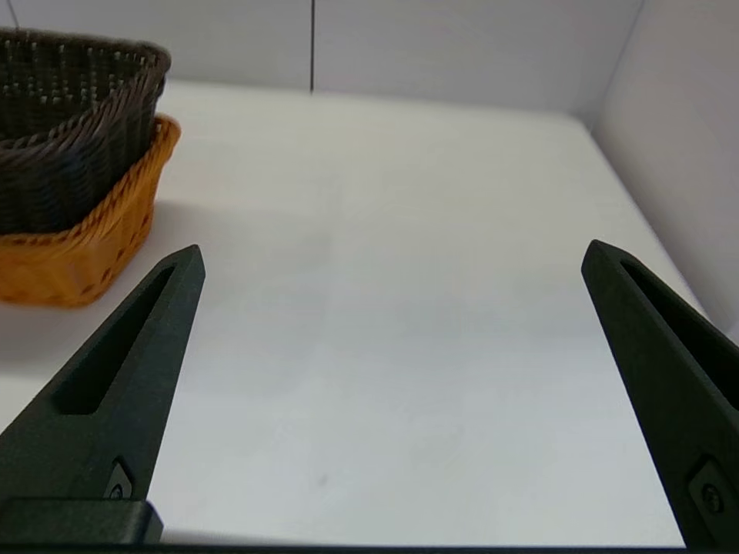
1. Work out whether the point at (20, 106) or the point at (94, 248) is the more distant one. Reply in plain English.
The point at (20, 106) is more distant.
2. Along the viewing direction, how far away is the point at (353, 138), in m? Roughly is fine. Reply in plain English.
Depth: 0.61 meters.
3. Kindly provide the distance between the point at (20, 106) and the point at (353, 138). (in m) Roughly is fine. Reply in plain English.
Around 0.35 meters, point to point.
